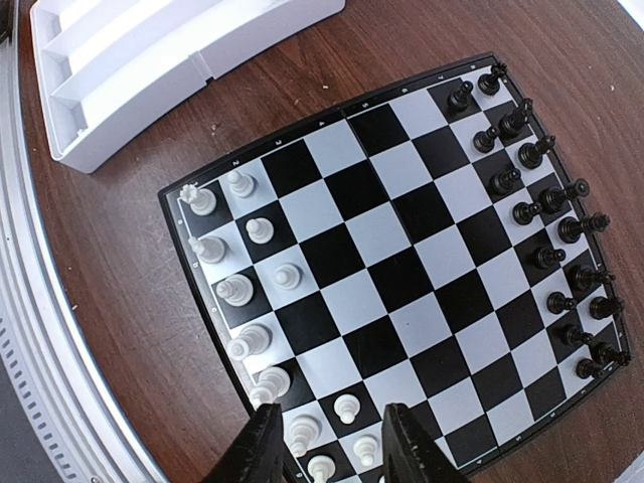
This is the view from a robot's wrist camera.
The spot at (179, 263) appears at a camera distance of 22.9 cm.
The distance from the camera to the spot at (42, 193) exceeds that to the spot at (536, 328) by 4.4 cm.
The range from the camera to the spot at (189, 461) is 21.0 cm.
